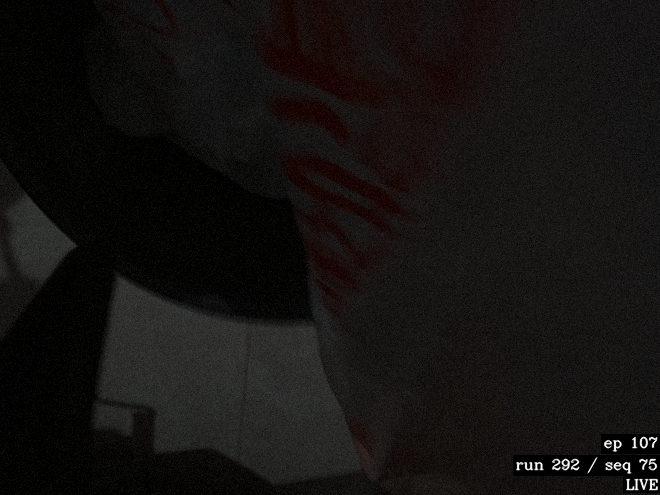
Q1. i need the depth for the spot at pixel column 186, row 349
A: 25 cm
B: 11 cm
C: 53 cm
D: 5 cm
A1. C: 53 cm

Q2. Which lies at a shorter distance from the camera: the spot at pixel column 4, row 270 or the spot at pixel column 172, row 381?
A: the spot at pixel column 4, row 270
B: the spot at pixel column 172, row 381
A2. A: the spot at pixel column 4, row 270

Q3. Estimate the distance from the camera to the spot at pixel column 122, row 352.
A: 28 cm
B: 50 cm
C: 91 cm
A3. B: 50 cm

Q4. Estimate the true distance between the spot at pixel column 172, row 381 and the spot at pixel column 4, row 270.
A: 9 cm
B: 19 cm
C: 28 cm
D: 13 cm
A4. B: 19 cm

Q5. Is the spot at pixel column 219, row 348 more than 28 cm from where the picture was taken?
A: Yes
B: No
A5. A: Yes

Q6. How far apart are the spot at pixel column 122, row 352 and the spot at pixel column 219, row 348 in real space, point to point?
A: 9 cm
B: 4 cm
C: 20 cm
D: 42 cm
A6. A: 9 cm

